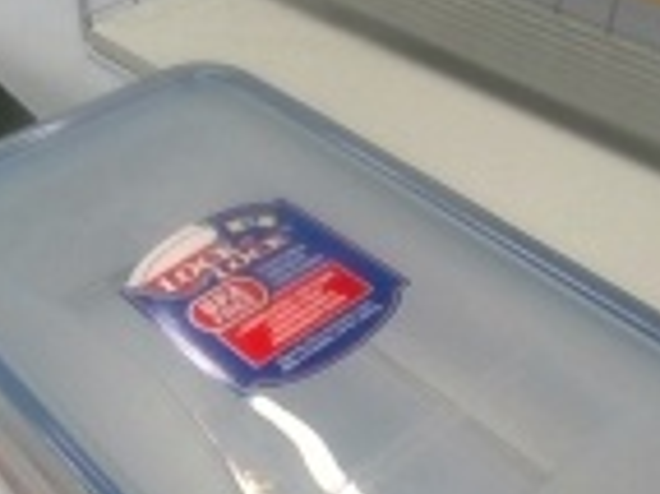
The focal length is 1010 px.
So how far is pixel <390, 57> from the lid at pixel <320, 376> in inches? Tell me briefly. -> Best guess: 9.2 inches.
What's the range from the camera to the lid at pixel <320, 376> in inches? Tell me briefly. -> Approximately 8.4 inches.
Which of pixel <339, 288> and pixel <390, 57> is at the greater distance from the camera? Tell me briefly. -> Pixel <390, 57>.
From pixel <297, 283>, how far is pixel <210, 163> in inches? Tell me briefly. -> approx 2.0 inches
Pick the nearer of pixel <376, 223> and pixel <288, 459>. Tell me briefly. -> Going with pixel <288, 459>.
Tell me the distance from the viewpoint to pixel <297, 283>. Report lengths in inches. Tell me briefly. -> 9.1 inches.
